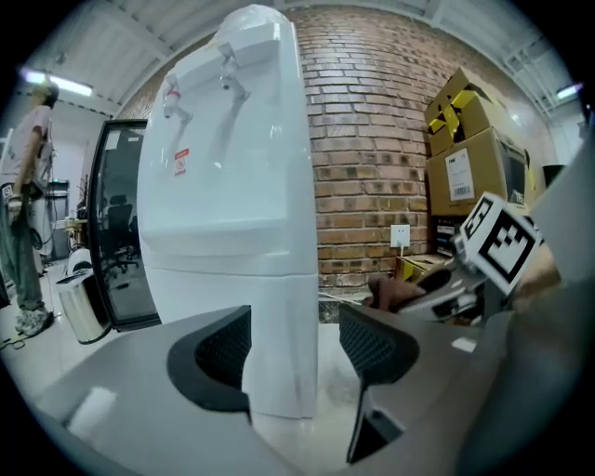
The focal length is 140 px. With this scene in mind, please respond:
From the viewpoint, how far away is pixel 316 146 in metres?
0.496

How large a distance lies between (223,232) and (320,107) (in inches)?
26.16

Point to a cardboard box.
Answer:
(490, 149)

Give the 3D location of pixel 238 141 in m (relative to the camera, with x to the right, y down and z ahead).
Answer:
(-0.078, -0.126, 0.158)

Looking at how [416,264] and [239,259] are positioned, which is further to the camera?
[416,264]

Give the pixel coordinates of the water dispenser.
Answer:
[232,241]

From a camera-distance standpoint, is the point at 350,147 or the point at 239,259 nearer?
the point at 239,259

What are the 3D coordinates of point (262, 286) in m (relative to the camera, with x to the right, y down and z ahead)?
(-0.037, 0.054, 0.143)

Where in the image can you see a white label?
[462,173]

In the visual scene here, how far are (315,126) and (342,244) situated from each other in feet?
1.610

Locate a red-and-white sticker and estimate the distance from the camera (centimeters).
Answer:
(181, 164), 17.1 centimeters

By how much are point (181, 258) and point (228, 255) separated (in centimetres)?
7.4

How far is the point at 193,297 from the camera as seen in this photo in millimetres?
159

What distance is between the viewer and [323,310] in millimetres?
552

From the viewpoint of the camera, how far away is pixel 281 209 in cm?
14.9

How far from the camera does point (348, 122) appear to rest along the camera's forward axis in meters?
0.462

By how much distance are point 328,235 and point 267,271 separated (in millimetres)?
424

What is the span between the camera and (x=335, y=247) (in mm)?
535

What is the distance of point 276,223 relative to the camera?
0.443 ft

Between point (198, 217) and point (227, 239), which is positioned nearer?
point (227, 239)

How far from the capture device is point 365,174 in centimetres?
48.3
